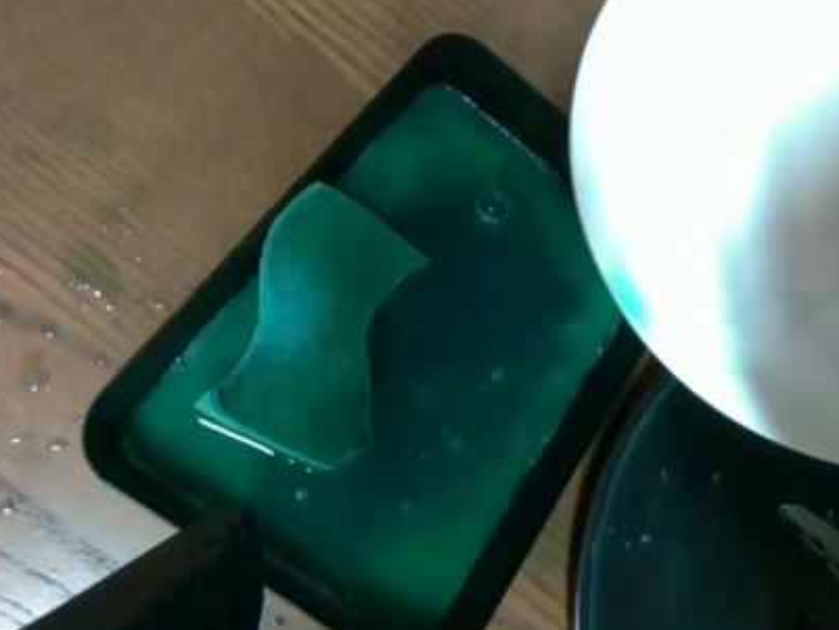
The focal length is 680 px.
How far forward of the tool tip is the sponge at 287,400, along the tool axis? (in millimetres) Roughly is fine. approximately 172 mm
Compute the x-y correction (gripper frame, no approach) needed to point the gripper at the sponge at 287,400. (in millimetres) left by 96 mm and down by 95 mm
